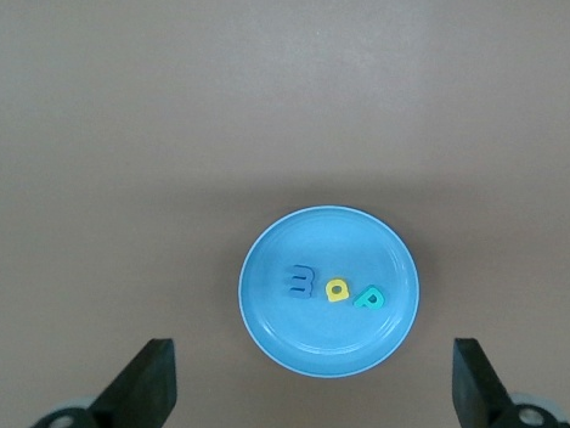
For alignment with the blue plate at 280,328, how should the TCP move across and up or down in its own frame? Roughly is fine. left 6 cm, down 15 cm
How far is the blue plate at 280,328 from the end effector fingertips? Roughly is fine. 39 cm
